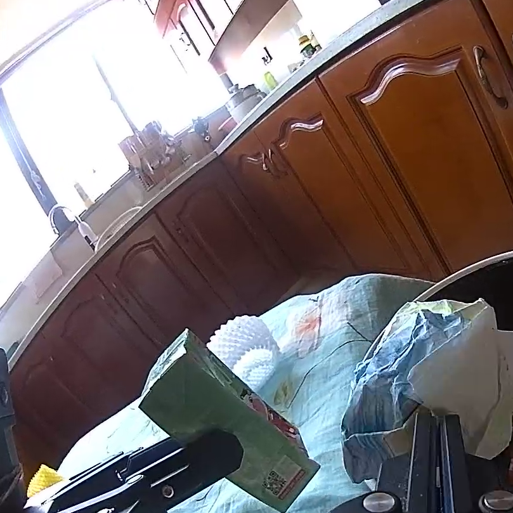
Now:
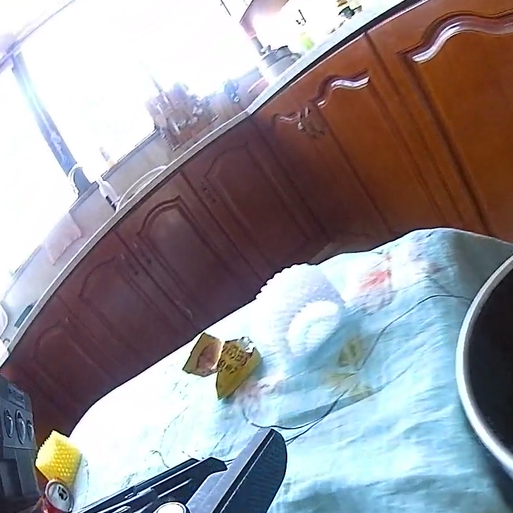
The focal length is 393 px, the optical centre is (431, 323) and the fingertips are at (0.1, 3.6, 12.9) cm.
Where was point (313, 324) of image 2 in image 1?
[253, 369]
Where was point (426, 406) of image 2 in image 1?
[330, 438]
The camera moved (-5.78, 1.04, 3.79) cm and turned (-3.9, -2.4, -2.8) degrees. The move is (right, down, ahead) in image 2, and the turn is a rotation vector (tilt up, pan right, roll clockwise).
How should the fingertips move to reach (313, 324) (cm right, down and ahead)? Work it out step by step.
In image 1: (253, 369)
Lens distortion: too large to triangulate
Estimated depth ≈ 28.7 cm
Right of the camera ≈ -8.9 cm
Down from the camera ≈ 0.1 cm
From the fingertips = (right, down, depth) − fingertips = (-8.9, 0.1, 28.7) − (0.1, 3.6, 12.9) = (-9.0, -3.5, 15.8) cm
Is that point where the fingertips would close? no
